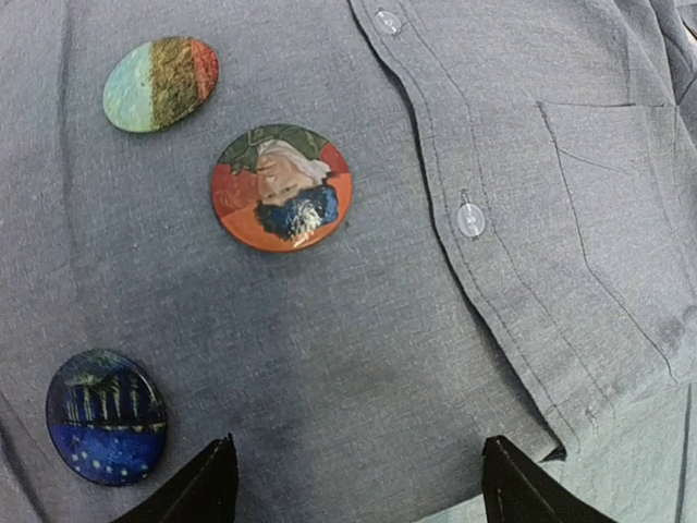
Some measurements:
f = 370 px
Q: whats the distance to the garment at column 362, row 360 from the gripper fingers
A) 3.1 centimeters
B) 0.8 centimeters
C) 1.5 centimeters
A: A
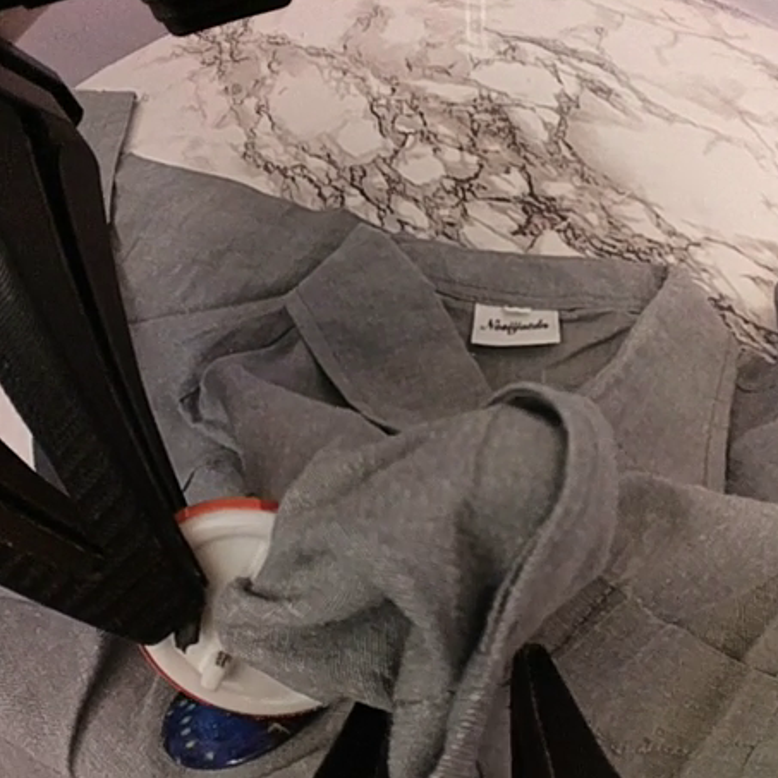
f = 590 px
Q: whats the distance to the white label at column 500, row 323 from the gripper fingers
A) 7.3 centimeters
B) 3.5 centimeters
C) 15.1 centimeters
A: C
